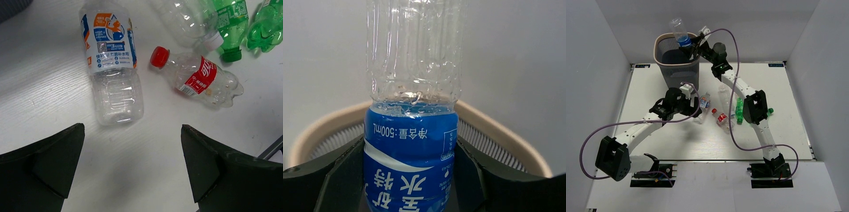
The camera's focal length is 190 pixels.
Is the bright blue label at (408, 156) within a radius of 9 centimetres around the gripper fingertips?
A: No B: Yes
Answer: B
